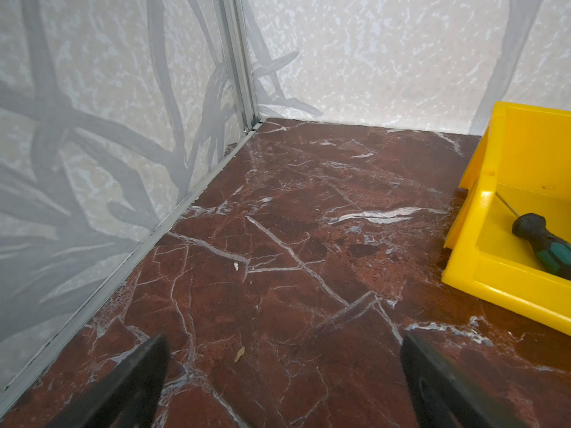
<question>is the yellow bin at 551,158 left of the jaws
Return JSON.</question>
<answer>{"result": false}</answer>
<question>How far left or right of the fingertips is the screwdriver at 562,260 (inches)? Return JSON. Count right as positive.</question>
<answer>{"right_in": 8.2}</answer>
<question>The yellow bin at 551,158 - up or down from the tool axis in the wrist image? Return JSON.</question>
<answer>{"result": "up"}</answer>
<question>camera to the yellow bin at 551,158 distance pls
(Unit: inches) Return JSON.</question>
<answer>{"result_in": 9.0}</answer>
